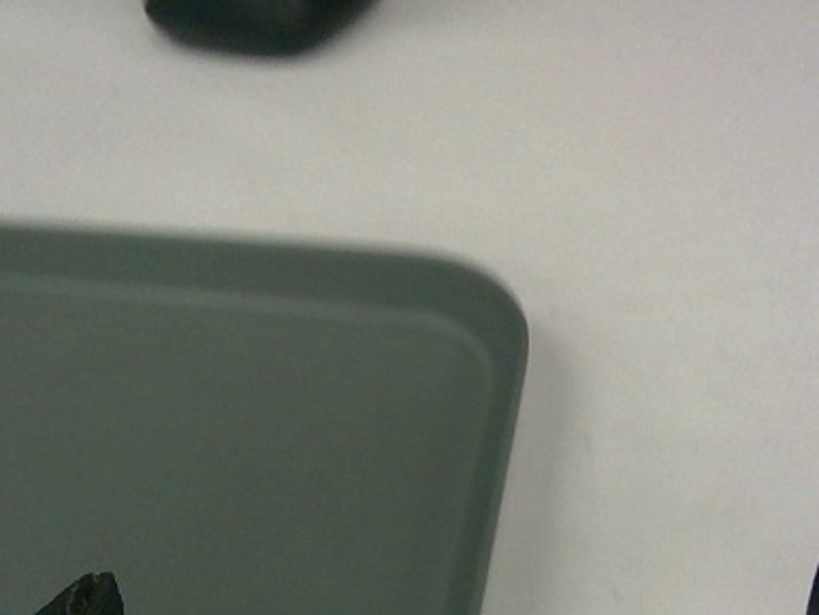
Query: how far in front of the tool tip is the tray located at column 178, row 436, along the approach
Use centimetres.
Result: Approximately 11 cm.
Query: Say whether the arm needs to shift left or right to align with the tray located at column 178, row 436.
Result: Left.
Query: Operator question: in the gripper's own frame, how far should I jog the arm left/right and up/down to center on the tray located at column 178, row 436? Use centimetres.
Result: Left by 6 cm and down by 5 cm.
